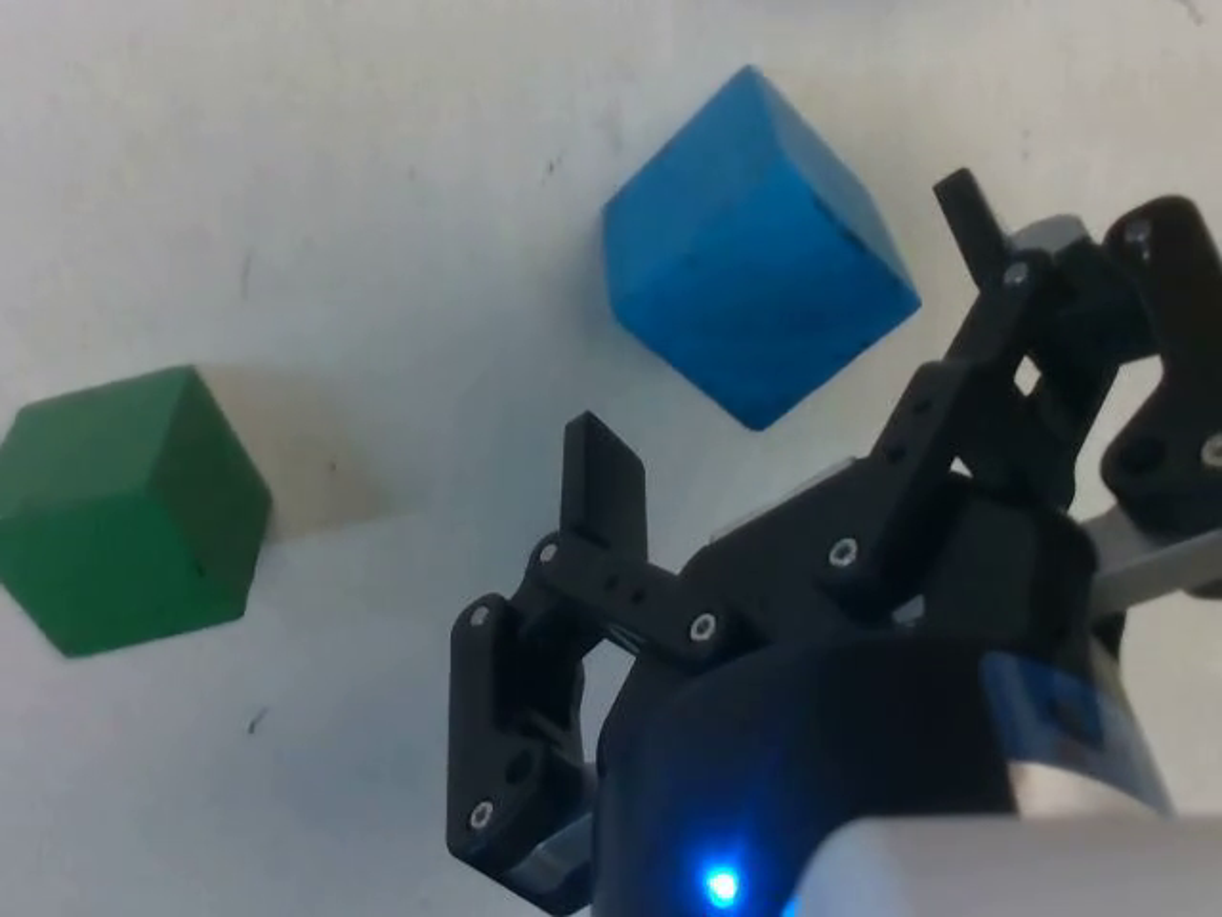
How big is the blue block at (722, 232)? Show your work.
Real size: about 6.7 cm
Edges: (653, 156), (843, 365)
Size in pixels = sqrt((843 - 653)^2 + (365 - 156)^2) = 282 px
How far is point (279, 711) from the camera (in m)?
0.396
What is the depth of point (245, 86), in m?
0.263
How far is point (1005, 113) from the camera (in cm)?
27.6
